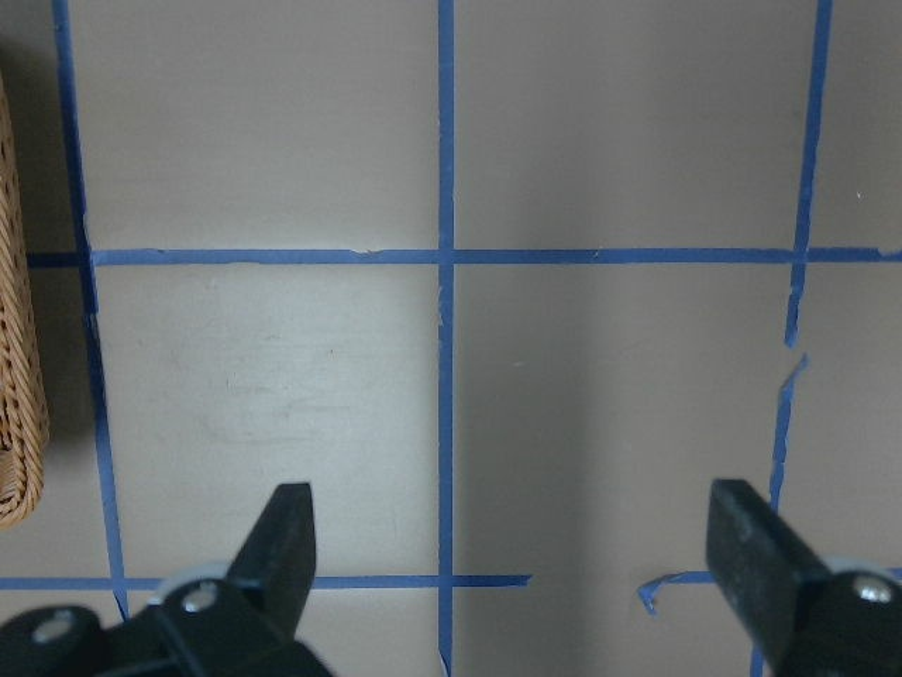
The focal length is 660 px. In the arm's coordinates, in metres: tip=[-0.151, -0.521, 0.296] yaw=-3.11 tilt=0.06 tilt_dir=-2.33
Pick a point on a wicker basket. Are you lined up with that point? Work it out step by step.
Wicker basket: at (23, 405)
Going straight down, the gripper lands at: (470, 322)
Gap right in the picture ~ -0.266 m
Gap up in the picture ~ -0.034 m
Picture right, in the arm's axes = (cos(yaw), sin(yaw)) = (cos(-3.11), sin(-3.11)) = (-1.000, -0.032)
Picture up, in the arm's axes = (-sin(yaw), cos(yaw)) = (0.032, -1.000)
Move = gap right * picture right + gap up * picture up = -0.266 * (-1.000, -0.032) + (-0.034) * (0.032, -1.000) = (0.265, 0.043) m
New position = tip + move = (-0.151, -0.521) + (0.265, 0.043) = (0.114, -0.478) m
Distance to move = sqrt(0.265**2 + 0.043**2) = 0.268 m
Lined up (within 0.02 m)? 0.268 >= 0.02, so no
